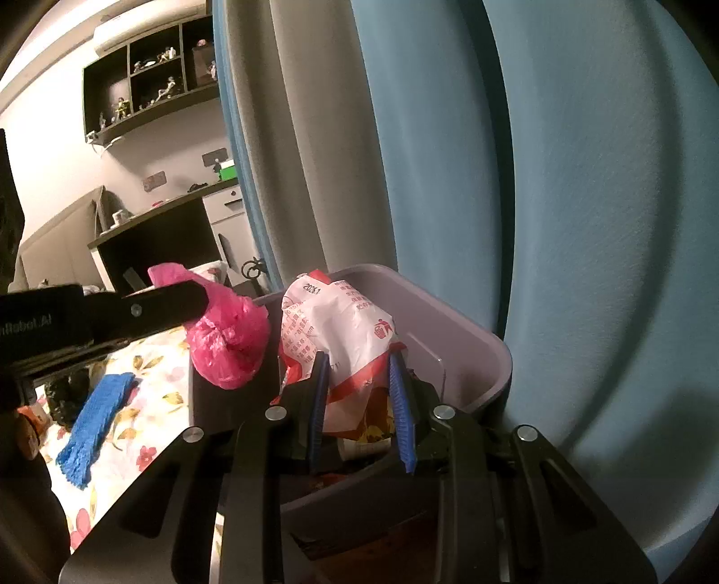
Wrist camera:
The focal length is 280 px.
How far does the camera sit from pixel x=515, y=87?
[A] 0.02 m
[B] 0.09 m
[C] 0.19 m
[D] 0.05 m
[B]
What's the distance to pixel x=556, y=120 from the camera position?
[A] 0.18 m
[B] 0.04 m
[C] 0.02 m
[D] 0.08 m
[D]
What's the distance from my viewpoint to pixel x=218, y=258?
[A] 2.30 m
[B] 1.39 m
[B]
